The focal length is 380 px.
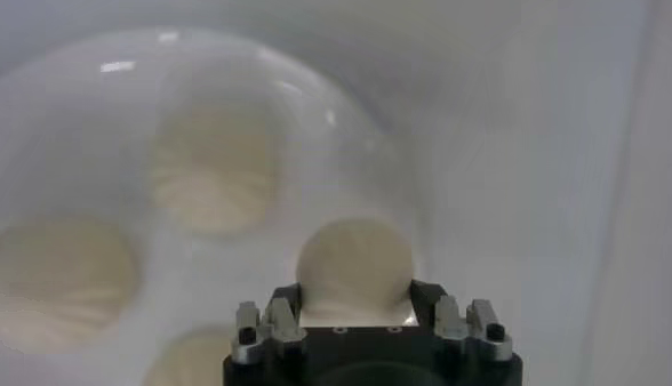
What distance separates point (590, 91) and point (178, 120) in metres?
0.36

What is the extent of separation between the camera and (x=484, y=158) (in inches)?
12.68

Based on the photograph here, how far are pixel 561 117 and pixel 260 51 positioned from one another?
27.3cm

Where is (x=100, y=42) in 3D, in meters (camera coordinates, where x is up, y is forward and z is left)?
(0.094, 0.238, 0.147)

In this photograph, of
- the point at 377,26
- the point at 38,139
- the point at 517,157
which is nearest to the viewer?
the point at 38,139

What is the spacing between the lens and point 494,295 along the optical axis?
332 millimetres

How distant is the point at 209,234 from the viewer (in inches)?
10.32

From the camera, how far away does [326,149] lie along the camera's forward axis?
0.28 metres

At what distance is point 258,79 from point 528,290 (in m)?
0.30

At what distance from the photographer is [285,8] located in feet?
0.89

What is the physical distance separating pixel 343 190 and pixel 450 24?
163 mm

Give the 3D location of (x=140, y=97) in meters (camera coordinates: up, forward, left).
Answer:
(0.060, 0.240, 0.124)

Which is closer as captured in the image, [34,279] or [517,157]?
[34,279]

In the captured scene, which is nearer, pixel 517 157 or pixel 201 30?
pixel 201 30

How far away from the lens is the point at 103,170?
24.2 centimetres

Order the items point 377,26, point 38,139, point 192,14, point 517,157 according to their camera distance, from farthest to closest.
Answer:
point 517,157
point 377,26
point 192,14
point 38,139

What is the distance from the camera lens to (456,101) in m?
0.31

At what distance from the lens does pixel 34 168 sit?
23.0 centimetres

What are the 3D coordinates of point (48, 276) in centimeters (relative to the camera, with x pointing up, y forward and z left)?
(-5.3, 23.5, 18.1)

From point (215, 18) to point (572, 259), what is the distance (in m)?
0.37

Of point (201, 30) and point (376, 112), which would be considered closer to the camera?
point (201, 30)

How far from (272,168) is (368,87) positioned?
97mm

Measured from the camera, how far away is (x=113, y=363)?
250 millimetres
